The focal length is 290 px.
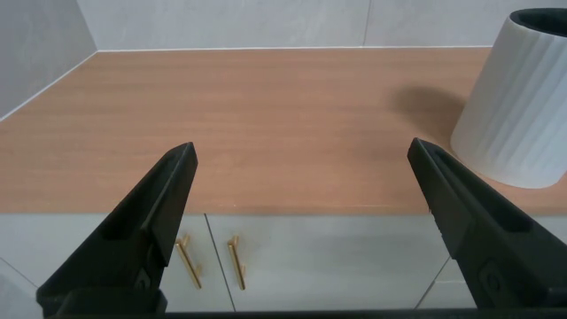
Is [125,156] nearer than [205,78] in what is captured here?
Yes

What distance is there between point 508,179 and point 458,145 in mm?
85

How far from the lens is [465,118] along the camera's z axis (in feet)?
1.437

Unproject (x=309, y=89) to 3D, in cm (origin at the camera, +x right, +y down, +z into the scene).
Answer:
(5.9, -16.3, 64.4)

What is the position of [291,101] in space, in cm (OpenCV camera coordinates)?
(1.8, -12.8, 60.4)

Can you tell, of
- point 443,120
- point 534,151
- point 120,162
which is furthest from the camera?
point 443,120

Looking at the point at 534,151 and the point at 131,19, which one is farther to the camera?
the point at 131,19

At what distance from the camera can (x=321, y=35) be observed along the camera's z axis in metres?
0.823

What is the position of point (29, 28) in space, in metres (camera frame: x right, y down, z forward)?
(-0.572, -0.301, 0.633)

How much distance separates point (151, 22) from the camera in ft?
2.620

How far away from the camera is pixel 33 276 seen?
0.526 meters

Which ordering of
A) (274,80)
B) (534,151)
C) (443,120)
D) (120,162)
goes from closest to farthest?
(534,151) → (120,162) → (443,120) → (274,80)

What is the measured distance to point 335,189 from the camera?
1.335 ft

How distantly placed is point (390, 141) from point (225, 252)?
33.5 cm

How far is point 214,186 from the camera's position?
411mm

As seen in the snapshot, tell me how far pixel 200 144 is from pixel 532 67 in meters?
0.466

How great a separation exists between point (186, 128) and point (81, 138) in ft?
0.605

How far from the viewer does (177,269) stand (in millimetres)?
511

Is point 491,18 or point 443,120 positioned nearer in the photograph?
point 443,120

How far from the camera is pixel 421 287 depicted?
57.7 centimetres

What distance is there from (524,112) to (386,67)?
443mm

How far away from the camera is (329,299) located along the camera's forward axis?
0.617 m

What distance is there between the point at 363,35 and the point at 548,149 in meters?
0.595
